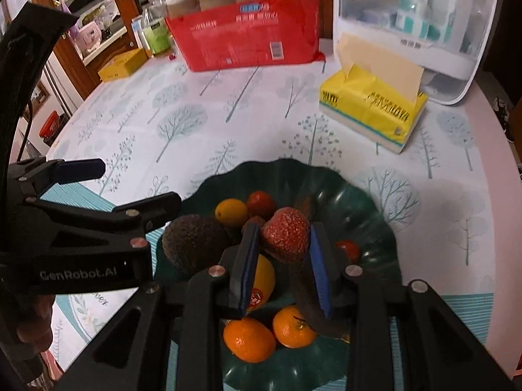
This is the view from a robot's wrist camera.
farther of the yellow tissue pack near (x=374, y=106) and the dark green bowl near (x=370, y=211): the yellow tissue pack
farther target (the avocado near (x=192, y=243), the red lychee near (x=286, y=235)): the avocado
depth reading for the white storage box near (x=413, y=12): 0.23 m
